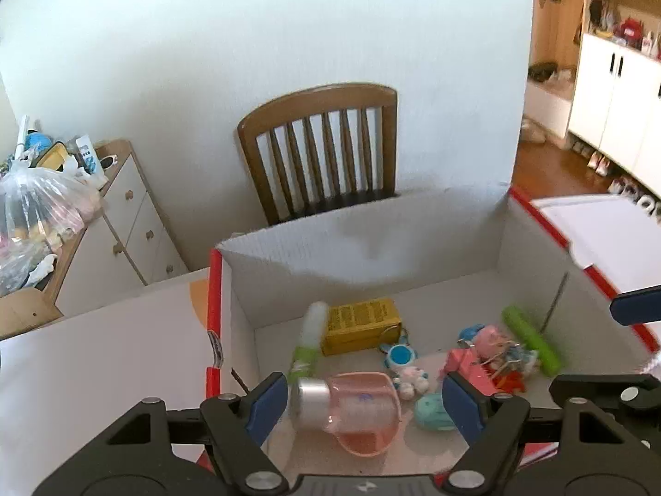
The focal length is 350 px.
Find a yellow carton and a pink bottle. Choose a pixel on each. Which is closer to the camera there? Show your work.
Yellow carton: pixel (357, 326), depth: about 29.1 cm
Pink bottle: pixel (357, 408), depth: about 22.3 cm
Depths: 22.3 < 29.1
Closer: pink bottle
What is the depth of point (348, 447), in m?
0.228
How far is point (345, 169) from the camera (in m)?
1.019
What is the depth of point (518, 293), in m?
0.329
